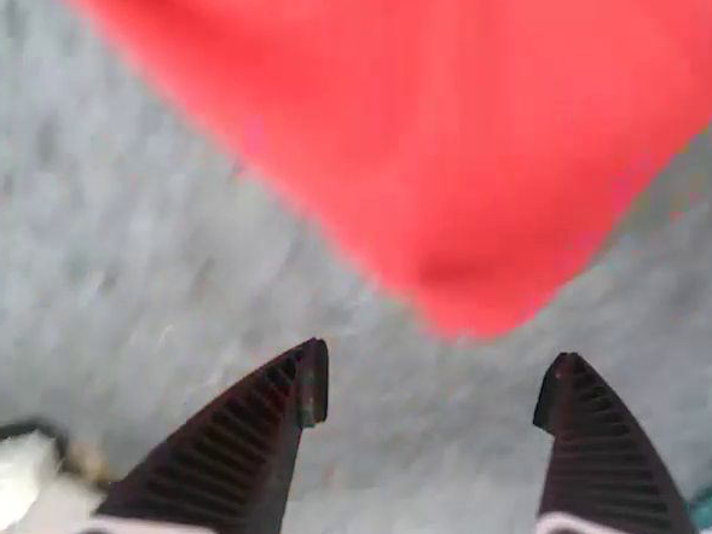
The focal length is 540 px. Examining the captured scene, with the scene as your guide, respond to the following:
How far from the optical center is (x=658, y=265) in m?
0.175

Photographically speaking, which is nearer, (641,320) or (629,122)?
(629,122)

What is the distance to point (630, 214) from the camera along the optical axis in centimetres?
16.8

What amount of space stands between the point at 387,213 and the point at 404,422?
94 mm

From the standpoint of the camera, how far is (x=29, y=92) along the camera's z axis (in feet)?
0.569

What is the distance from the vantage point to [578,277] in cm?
18.1

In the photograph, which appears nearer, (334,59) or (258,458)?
(258,458)

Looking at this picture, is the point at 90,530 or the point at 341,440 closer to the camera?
the point at 90,530

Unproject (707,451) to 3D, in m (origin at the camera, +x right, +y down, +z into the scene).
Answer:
(0.138, 0.072, 0.210)

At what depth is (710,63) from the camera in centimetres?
14.4

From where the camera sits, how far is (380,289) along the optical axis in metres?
0.193

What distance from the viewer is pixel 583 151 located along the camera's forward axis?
15.9 centimetres

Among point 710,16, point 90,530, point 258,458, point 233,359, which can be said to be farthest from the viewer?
point 233,359

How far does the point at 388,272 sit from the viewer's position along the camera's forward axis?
0.188 m

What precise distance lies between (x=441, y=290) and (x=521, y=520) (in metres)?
0.128

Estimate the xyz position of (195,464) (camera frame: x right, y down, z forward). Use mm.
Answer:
(-27, 33, 91)

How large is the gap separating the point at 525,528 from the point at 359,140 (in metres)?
0.193

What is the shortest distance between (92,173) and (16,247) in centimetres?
4.7

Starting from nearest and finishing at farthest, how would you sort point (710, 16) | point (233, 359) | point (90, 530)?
point (90, 530), point (710, 16), point (233, 359)

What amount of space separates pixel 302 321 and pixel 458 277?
6.1 cm

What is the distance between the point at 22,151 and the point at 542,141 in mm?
167

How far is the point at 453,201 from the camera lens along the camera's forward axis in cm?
17.2

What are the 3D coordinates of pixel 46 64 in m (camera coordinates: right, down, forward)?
(-0.094, -0.061, 0.168)
